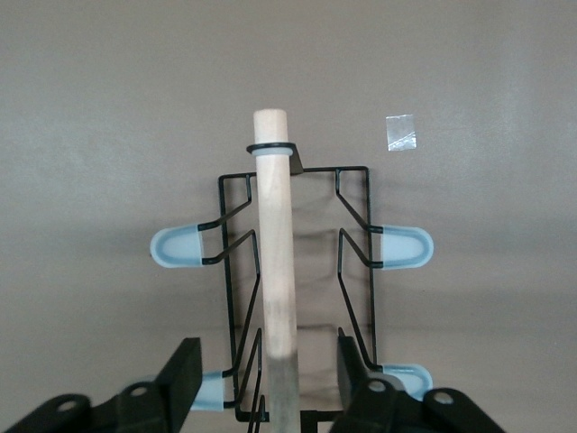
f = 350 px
distance from fingertips to the wooden rod handle at pixel (275, 262)? (in centimetres) Round it. Number only. 5
